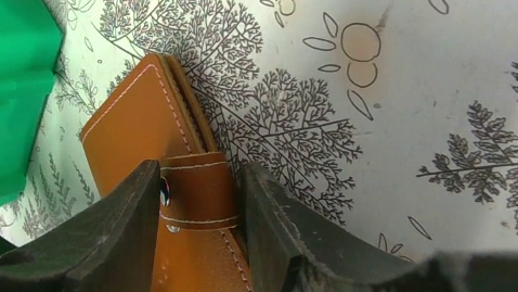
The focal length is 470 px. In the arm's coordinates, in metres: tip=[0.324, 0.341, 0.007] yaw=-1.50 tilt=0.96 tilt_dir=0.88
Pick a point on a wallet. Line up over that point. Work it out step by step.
Wallet: pixel (147, 125)
Going straight down, the gripper lands at: (202, 171)
Offset right in the image ≈ -0.024 m
Offset up in the image ≈ 0.011 m
Image right, in the arm's axes = (cos(yaw), sin(yaw)) = (cos(-1.50), sin(-1.50)) = (0.071, -0.997)
Image up, in the arm's axes = (-sin(yaw), cos(yaw)) = (0.997, 0.071)
Move = offset right × image right + offset up × image up = -0.024 × (0.071, -0.997) + 0.011 × (0.997, 0.071) = (0.009, 0.025) m
Target = tip + move = (0.324, 0.341) + (0.009, 0.025) = (0.333, 0.366) m
Length of the move = √(0.009² + 0.025²) = 0.027 m
Already lined up (within 0.02 m)? 0.027 ≥ 0.02, so no
